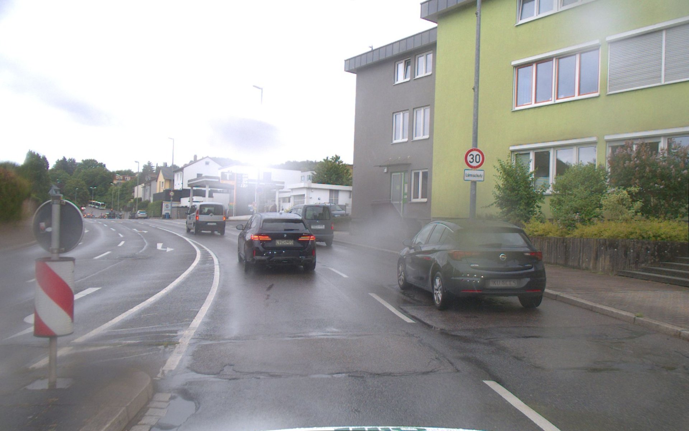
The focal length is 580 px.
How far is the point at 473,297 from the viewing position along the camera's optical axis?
28.8ft

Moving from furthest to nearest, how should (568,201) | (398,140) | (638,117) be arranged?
(398,140)
(638,117)
(568,201)

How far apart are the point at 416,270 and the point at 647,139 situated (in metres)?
11.7

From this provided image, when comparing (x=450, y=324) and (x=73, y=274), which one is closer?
(x=73, y=274)

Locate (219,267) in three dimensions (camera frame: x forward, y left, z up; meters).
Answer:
(16.33, 3.68, -1.48)

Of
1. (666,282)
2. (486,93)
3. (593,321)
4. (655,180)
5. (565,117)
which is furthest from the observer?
(486,93)

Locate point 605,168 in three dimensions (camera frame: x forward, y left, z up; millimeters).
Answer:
(19646, -8670, 1407)

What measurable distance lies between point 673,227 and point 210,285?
1130cm

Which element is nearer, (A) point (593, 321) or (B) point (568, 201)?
(A) point (593, 321)

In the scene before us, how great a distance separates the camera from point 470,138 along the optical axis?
2477 centimetres

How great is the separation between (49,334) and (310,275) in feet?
32.5

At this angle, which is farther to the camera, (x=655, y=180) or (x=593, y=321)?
(x=655, y=180)

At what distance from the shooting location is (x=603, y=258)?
48.9 feet

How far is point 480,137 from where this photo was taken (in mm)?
24325

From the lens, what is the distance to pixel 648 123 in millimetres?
18561

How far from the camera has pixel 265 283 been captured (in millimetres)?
14164

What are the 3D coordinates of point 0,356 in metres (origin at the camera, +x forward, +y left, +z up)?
(4.51, 2.72, -1.07)

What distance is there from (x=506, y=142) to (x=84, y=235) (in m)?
20.4

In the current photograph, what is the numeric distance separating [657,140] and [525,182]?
4211mm

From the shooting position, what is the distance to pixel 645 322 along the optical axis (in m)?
8.22

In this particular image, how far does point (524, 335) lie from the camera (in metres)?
8.58

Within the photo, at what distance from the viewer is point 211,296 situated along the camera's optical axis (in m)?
10.8

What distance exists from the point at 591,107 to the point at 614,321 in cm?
1351
